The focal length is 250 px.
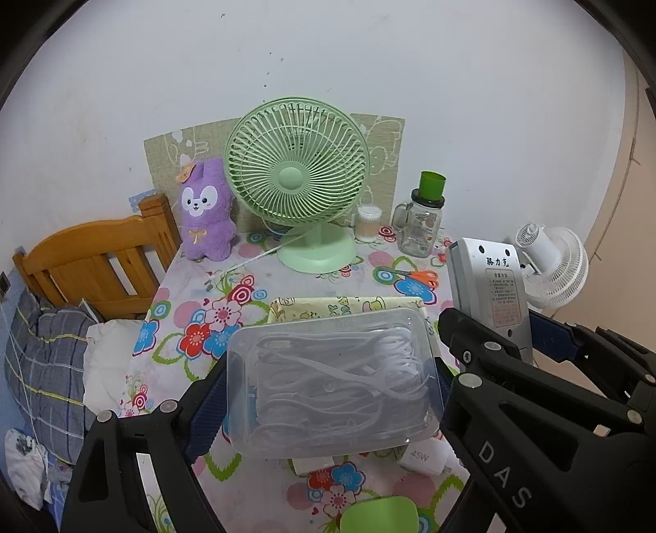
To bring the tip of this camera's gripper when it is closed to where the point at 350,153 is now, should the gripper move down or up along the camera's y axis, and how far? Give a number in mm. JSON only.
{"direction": "up", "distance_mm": 215}

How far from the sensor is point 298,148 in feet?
0.944

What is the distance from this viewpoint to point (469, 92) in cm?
39.3

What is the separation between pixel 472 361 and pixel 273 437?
8.5 centimetres

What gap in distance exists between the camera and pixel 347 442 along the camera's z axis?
0.284 ft

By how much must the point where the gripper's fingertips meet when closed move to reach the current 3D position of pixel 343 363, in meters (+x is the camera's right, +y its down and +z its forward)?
(0.006, -0.002, -0.027)

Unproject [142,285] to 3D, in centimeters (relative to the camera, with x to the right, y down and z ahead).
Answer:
(-58.6, -0.6, 62.3)

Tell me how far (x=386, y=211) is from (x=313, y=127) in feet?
1.250

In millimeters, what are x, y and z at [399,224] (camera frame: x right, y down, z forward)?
(157, -144, 555)

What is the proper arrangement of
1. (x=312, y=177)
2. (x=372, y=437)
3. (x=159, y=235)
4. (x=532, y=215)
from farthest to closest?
(x=532, y=215)
(x=159, y=235)
(x=312, y=177)
(x=372, y=437)

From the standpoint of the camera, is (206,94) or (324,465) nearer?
(324,465)

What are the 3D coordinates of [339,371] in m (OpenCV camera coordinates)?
(0.003, 0.035, 0.102)

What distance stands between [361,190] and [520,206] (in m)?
0.652

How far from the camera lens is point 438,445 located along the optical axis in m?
0.241

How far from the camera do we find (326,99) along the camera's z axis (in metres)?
0.409

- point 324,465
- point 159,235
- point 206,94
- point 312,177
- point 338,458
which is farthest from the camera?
point 159,235

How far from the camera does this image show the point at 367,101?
0.419m

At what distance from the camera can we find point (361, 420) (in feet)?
0.298

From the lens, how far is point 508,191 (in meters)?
0.594

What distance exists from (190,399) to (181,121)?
0.570 m

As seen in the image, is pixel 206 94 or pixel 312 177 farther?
pixel 206 94

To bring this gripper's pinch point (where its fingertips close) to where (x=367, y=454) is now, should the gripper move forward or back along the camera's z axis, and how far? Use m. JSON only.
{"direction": "forward", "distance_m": 0.129}

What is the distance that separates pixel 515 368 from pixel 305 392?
81 mm

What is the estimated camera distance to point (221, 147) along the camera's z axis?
1.473ft

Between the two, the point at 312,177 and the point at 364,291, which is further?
the point at 364,291

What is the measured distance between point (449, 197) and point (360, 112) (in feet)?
1.091

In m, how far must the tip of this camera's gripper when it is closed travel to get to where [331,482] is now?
0.222
